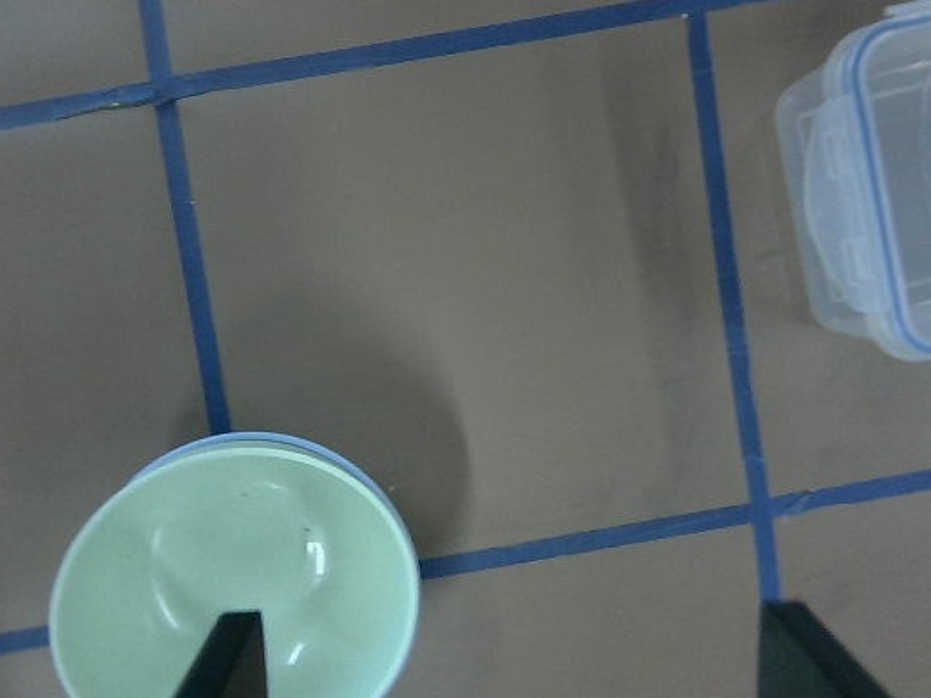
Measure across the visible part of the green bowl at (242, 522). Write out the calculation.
True size ≈ 13.7 cm
Edge pixels: (64, 560), (415, 614)
Size in the image = √((415 − 64)² + (614 − 560)²) = 355 px
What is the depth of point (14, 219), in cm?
36.9
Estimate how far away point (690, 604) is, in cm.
39.3
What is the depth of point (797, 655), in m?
0.129
